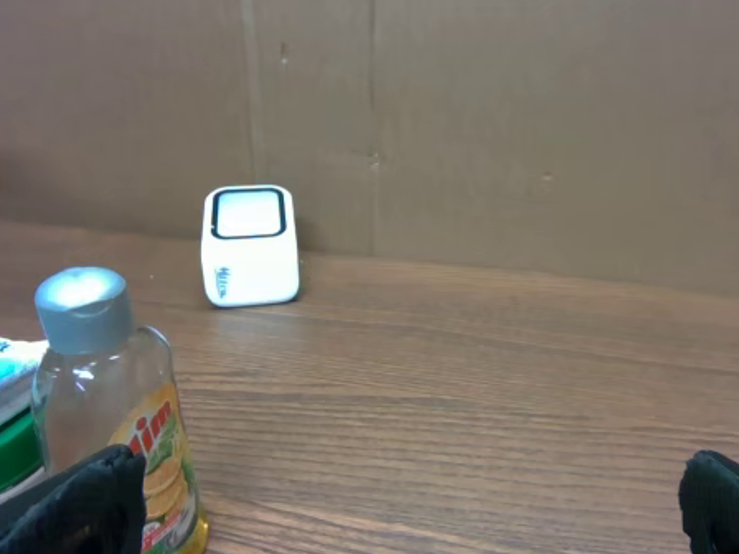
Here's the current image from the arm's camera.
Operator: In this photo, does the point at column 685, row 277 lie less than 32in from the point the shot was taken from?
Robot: Yes
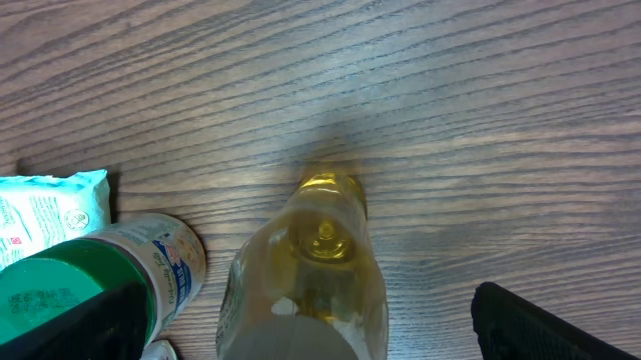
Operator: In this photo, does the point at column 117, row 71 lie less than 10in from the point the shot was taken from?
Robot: Yes
